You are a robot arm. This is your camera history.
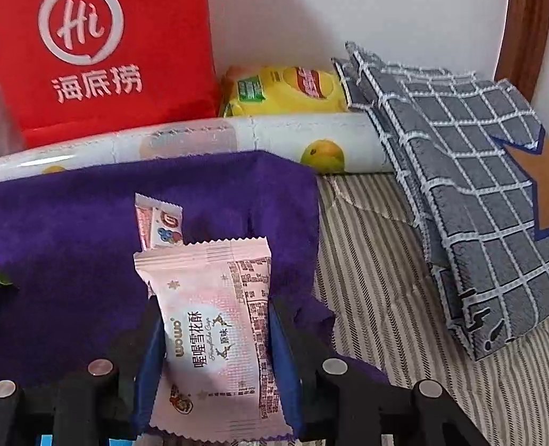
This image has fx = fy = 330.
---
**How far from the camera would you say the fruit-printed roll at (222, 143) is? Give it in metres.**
0.269

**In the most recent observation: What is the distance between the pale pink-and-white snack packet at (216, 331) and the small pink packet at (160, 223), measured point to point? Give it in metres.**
0.125

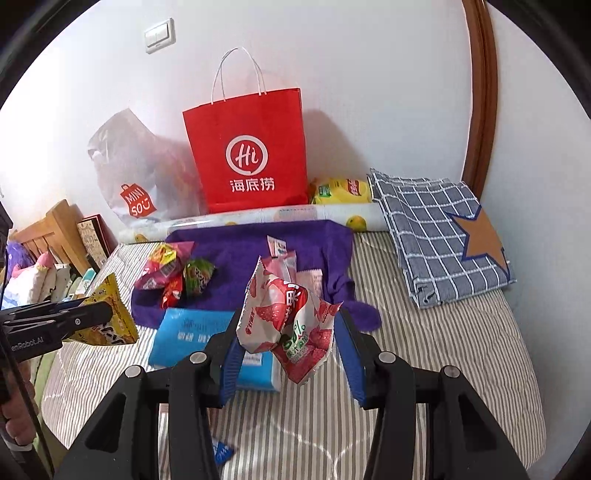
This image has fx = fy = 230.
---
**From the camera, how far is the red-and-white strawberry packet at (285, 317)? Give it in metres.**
0.111

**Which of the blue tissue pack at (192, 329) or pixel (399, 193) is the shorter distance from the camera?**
blue tissue pack at (192, 329)

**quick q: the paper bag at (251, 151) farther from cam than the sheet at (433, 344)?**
yes

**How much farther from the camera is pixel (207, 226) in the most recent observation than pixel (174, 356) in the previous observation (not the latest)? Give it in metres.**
0.344

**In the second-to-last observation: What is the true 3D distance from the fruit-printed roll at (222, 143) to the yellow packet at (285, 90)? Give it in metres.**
0.119

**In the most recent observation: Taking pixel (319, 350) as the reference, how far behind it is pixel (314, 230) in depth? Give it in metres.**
0.317

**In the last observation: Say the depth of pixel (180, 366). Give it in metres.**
0.069

